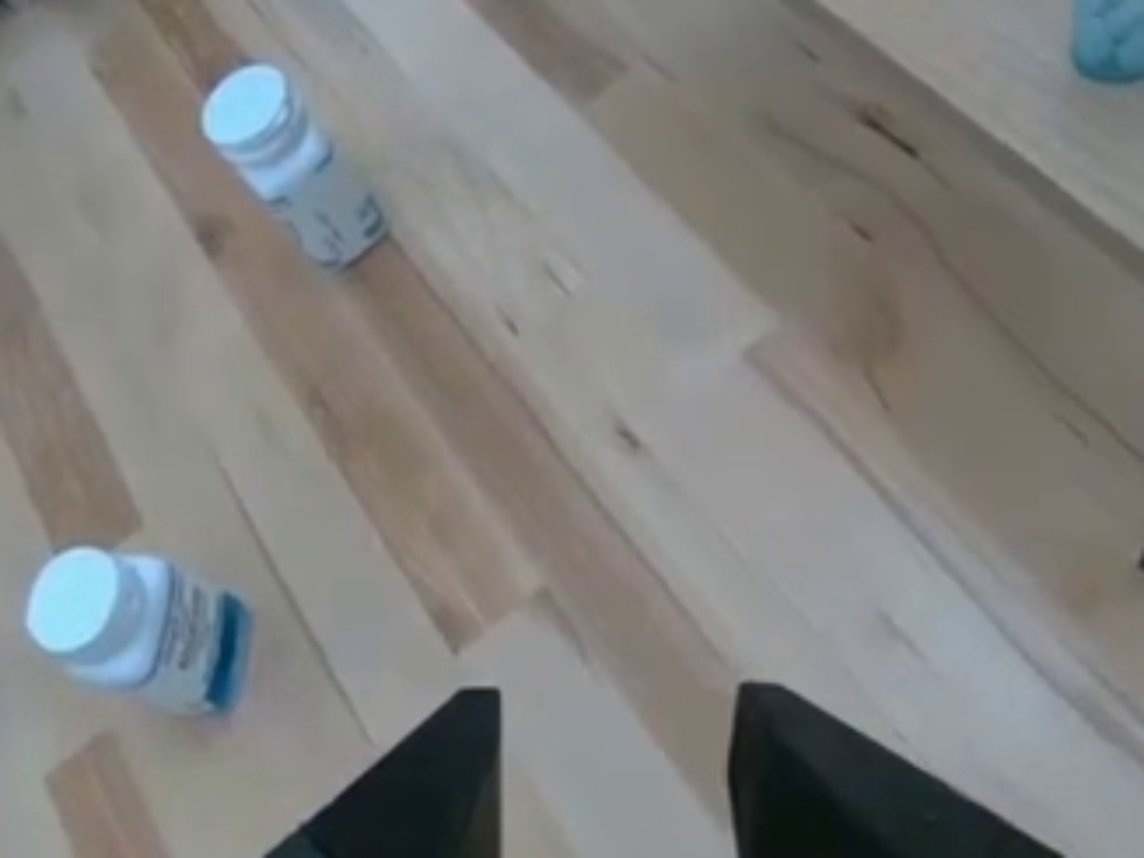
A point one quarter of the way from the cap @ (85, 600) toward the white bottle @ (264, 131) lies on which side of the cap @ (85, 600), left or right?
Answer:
Right
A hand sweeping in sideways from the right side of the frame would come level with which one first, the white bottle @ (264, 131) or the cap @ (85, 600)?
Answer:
The white bottle
